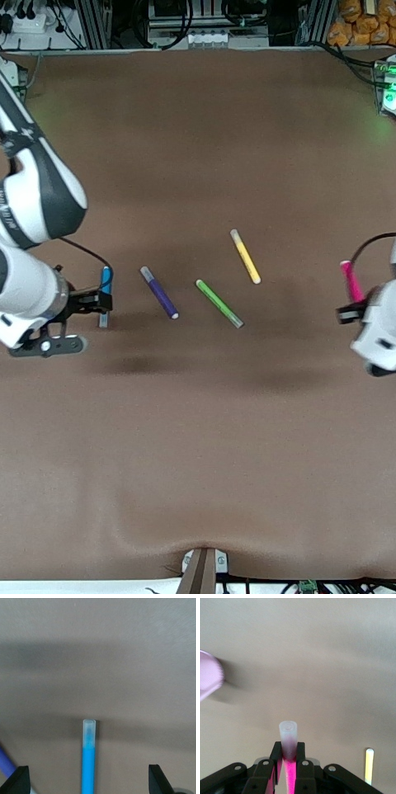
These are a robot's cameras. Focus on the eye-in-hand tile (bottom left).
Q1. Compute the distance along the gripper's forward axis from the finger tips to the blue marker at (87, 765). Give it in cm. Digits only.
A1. 8

